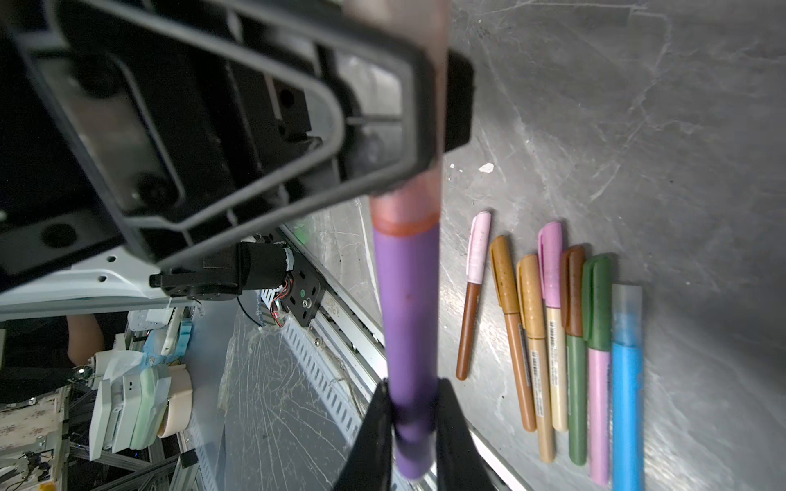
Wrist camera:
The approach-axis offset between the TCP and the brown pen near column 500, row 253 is 13.2 centimetres.
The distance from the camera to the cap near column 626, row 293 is 17.5 centimetres.
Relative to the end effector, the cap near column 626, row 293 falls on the right.
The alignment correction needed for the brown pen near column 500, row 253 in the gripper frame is 7.5 centimetres right and 2.4 centimetres down.
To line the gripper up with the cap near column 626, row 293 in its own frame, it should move 13.8 centimetres right and 2.2 centimetres down.
